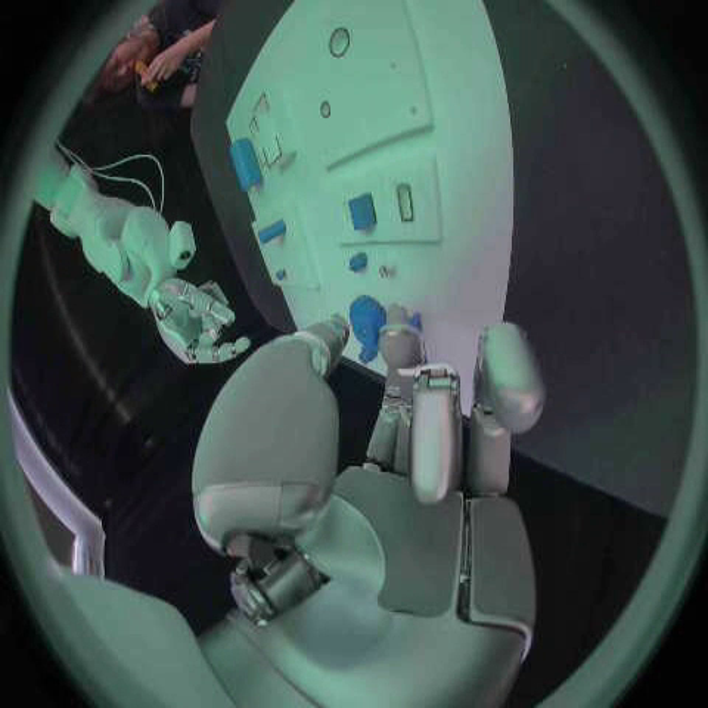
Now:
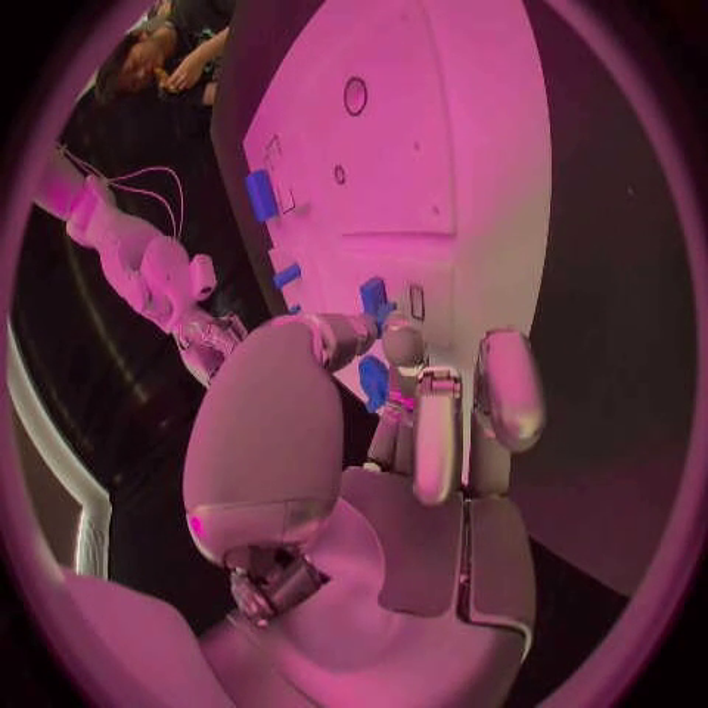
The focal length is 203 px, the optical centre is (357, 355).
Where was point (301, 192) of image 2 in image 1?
[287, 142]
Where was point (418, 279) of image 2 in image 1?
[404, 177]
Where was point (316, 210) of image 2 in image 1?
[302, 153]
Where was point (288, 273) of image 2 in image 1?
[273, 229]
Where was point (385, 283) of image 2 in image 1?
[373, 197]
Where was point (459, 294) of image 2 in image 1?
[443, 179]
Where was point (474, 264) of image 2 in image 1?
[452, 147]
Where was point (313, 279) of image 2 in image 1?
[298, 231]
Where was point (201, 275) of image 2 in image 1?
[180, 239]
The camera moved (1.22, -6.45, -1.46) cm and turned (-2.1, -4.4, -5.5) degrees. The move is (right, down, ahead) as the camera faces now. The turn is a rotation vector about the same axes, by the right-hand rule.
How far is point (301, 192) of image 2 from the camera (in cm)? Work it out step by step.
In image 1: (287, 142)
Lens distortion: too large to triangulate
Depth ≈ 18.2 cm
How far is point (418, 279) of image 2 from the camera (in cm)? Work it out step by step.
In image 1: (404, 177)
Lens distortion: too large to triangulate
Depth ≈ 13.8 cm
